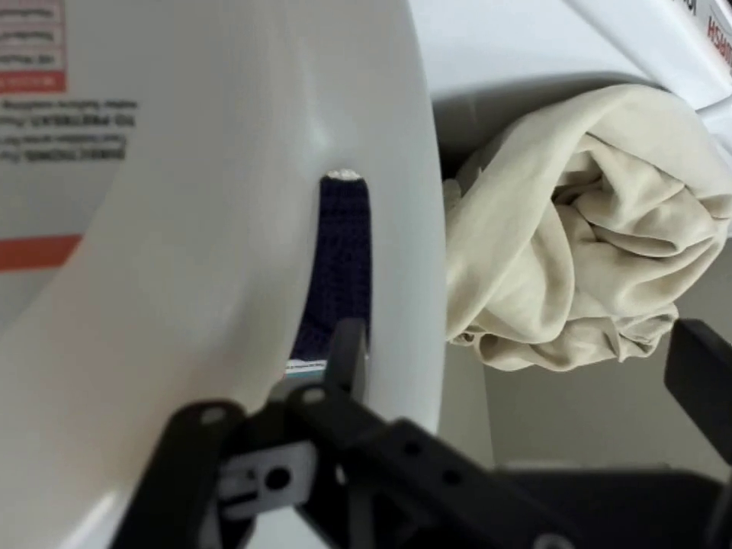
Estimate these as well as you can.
**What's the distance to pixel 337,393 from the camera position (cm)?**
About 11.7 centimetres from the camera.

**Check if pixel 607,237 is closer to camera than pixel 700,140.**
no

**Please report the distance between the lens and pixel 723,419. Use cm.**
I'd say 12.5 centimetres.

**At what distance from the camera does pixel 496,69 appear (cm)?**
Approximately 31.6 centimetres.

**Distance of pixel 404,423 from the lens (cm)?**
Approximately 9.8 centimetres.

**distance camera pixel 589,411
Use cm.**
About 102.9 centimetres from the camera.

**how far pixel 496,69 from pixel 700,140
Use cm.**
approx 19.2 centimetres

